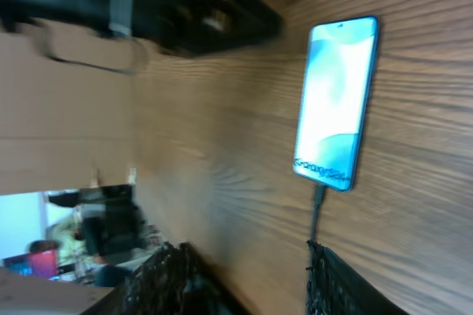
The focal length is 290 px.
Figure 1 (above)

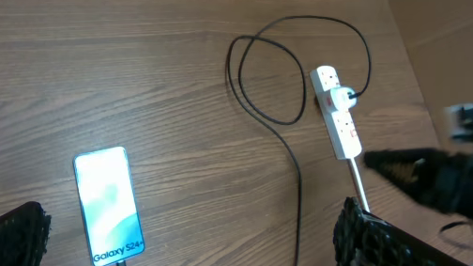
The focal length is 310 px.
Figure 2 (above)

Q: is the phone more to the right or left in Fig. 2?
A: left
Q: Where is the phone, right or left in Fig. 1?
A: right
